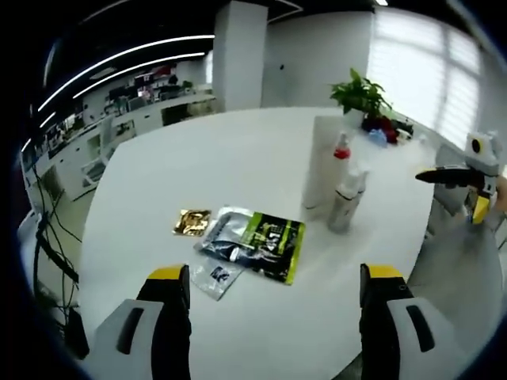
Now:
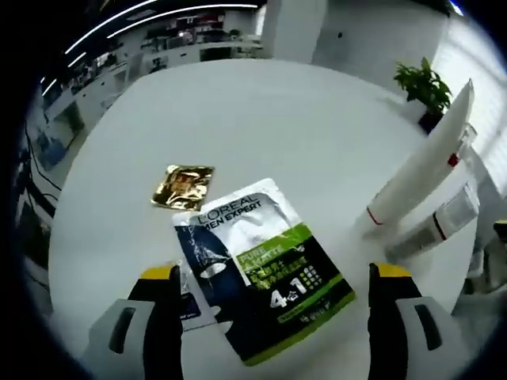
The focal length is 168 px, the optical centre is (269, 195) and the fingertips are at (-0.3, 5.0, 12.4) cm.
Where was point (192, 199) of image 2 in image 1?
[199, 229]
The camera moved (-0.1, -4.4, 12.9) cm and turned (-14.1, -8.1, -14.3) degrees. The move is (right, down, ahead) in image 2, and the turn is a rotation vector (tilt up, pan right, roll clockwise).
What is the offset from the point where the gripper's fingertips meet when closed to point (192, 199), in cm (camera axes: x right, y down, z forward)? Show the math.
Same point in image 1: (199, 229)
Lens distortion: too large to triangulate
Depth by eye ~ 16.6 cm
Right of the camera ~ -8.2 cm
Down from the camera ~ 0.5 cm
Offset = (right, down, depth) - fingertips = (-8.2, 0.5, 16.6) - (-0.3, 5.0, 12.4) = (-7.9, -4.5, 4.2) cm
Between the fingers? no
